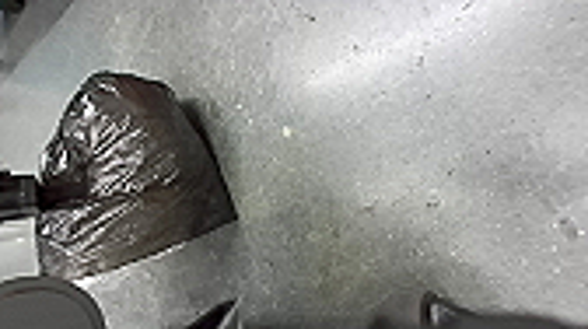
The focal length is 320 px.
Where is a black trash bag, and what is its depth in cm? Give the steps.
Pixel: (131, 176)
Endpoints: (81, 86), (145, 256)
Span in pixels = sqrt((145 - 81)**2 + (256 - 86)**2) = 182 px
Physical span ~ 26.8 cm
Distance = focal length * physical span / span in pixels = 320 * 26.8 / 182 = 47.1 cm
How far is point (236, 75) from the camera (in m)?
0.562
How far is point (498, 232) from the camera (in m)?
0.354
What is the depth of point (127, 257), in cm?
45.2
